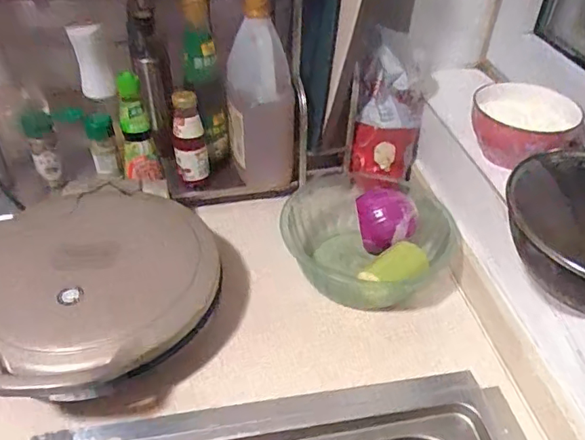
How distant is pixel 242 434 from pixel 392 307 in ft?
0.809

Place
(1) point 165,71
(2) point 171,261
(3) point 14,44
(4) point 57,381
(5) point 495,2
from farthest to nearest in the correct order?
(3) point 14,44 > (5) point 495,2 > (1) point 165,71 > (2) point 171,261 > (4) point 57,381

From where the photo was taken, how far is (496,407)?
0.555 metres

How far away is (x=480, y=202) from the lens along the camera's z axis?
734mm

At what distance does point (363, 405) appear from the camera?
0.547m

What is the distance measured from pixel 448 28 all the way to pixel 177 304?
0.589 metres

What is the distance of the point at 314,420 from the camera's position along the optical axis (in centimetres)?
53.1

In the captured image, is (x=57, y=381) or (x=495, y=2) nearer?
(x=57, y=381)

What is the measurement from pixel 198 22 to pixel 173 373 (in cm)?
47.8

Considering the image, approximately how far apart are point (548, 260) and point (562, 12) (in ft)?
1.648

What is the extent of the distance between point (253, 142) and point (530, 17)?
444 mm

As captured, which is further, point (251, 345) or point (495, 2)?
point (495, 2)

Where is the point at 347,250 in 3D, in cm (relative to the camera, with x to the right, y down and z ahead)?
(7.5, 4.3, 71.8)

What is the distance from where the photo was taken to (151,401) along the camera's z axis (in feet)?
1.768

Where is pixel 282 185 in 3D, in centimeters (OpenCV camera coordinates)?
(-1.5, -5.2, 79.6)

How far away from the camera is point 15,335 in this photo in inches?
19.75

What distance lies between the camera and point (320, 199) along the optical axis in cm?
79.0

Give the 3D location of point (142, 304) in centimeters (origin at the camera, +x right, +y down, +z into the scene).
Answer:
(-14.9, 8.4, 52.3)

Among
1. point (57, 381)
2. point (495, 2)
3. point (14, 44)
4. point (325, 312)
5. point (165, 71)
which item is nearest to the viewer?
point (57, 381)

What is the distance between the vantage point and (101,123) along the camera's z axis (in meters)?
0.739

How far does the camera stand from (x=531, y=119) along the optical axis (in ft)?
2.262

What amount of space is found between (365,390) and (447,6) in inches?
22.56

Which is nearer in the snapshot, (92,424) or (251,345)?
(92,424)
